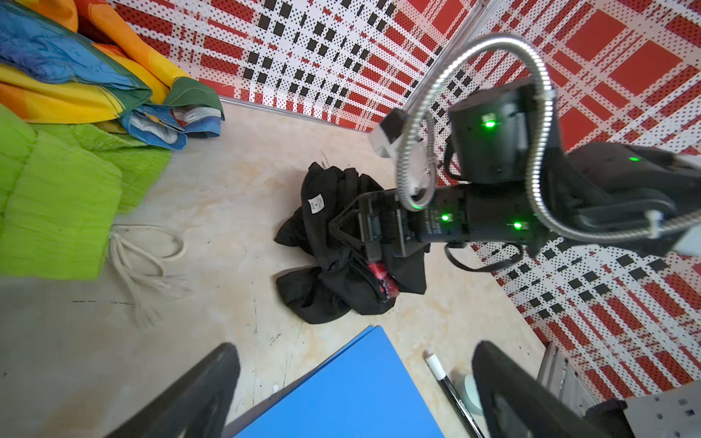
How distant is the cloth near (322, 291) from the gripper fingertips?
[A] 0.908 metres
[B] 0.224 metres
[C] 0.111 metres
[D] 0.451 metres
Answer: B
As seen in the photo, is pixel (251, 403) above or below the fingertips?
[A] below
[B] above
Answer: A
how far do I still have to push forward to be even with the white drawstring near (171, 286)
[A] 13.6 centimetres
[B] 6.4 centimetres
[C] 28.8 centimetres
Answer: A
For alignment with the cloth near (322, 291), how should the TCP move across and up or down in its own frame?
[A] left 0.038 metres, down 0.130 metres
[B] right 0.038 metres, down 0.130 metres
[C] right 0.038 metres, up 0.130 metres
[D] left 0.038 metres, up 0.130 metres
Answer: A
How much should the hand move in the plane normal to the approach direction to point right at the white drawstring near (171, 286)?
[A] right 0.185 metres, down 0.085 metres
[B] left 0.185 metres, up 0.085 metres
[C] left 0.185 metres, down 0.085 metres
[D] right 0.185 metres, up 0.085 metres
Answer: C
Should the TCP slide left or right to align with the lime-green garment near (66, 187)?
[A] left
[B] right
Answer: A
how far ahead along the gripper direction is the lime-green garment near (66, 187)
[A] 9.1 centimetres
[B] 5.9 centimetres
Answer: A
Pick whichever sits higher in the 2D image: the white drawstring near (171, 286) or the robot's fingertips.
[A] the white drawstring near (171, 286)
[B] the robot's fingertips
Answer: A
